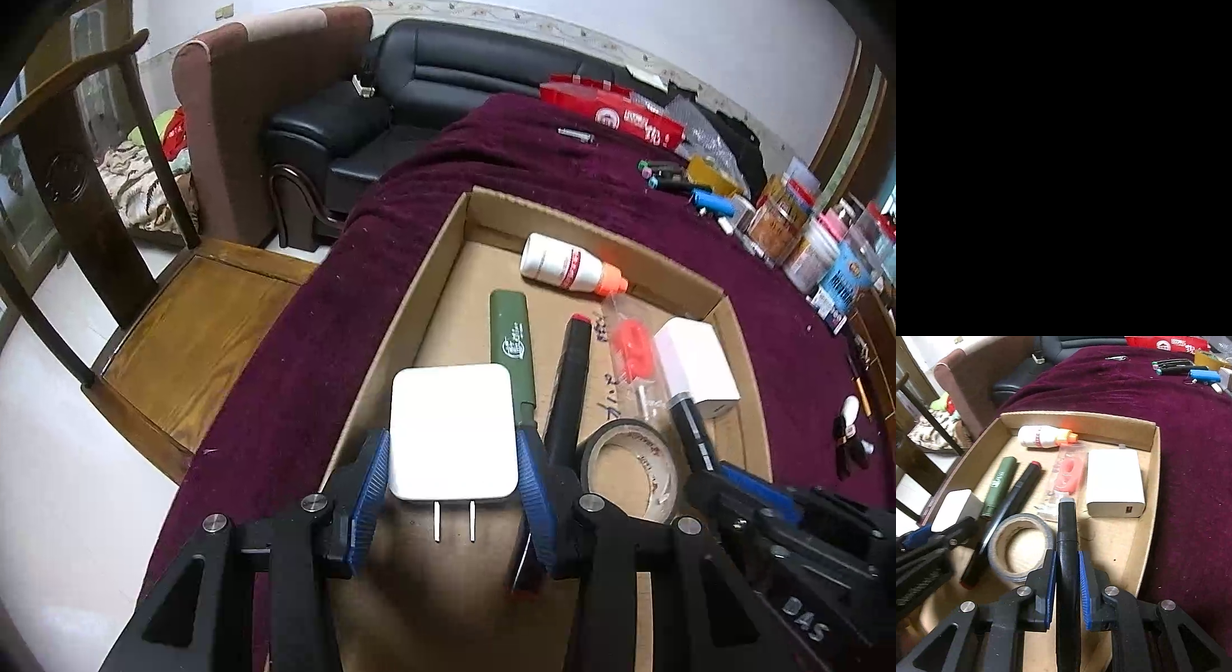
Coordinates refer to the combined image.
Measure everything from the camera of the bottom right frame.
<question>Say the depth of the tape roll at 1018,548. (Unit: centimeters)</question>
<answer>about 16.2 centimeters</answer>
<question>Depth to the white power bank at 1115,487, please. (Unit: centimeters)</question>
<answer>about 14.1 centimeters</answer>
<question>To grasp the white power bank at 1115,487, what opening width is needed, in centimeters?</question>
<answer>about 4.6 centimeters</answer>
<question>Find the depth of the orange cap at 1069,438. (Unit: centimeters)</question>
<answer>about 19.5 centimeters</answer>
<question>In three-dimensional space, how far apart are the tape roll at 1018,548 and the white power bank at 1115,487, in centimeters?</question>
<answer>about 9.9 centimeters</answer>
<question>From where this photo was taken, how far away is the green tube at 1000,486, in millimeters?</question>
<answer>about 188 millimeters</answer>
